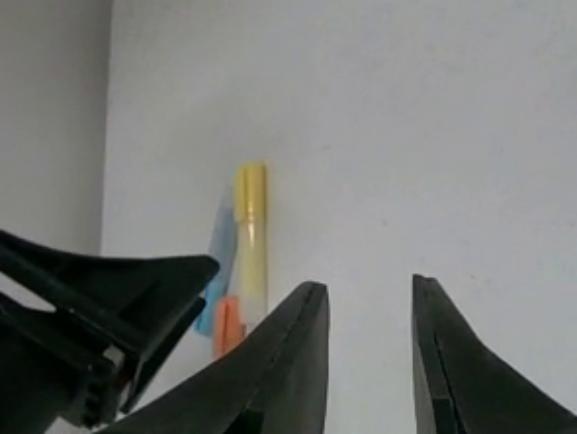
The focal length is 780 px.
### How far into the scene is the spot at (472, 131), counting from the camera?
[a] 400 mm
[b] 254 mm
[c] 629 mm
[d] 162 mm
[a]

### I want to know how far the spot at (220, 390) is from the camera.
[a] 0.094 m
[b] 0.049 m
[a]

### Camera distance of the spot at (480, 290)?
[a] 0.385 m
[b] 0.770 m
[a]

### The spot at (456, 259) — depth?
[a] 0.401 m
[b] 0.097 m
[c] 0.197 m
[a]

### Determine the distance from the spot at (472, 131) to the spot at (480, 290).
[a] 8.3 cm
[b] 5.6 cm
[a]

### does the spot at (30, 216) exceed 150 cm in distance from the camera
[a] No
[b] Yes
[a]

